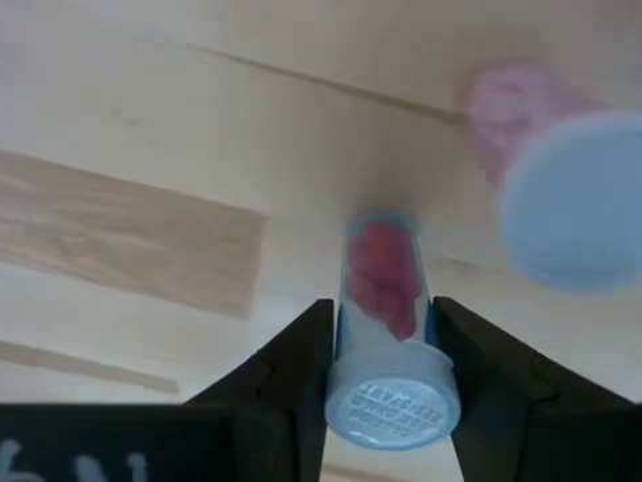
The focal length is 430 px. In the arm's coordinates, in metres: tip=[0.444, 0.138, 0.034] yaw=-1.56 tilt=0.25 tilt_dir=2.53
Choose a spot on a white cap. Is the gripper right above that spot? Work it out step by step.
White cap: pixel (391, 396)
Going straight down, the gripper lands at: (379, 317)
Offset right in the image ≈ 0.004 m
Offset up in the image ≈ 0.008 m (measured in the arm's xy plane; from this camera angle, the point appears below the landing spot)
Image right, in the arm's axes = (cos(yaw), sin(yaw)) = (cos(-1.56), sin(-1.56)) = (0.011, -1.000)
Image up, in the arm's axes = (-sin(yaw), cos(yaw)) = (1.000, 0.011)
Move = offset right × image right + offset up × image up = 0.004 × (0.011, -1.000) + 0.008 × (1.000, 0.011) = (0.008, -0.004) m
Goal = tip + move = (0.444, 0.138) + (0.008, -0.004) = (0.452, 0.134) m
Length of the move = √(0.008² + (-0.004)²) = 0.009 m
Lined up (within 0.02 m)? 0.009 < 0.02, so yes
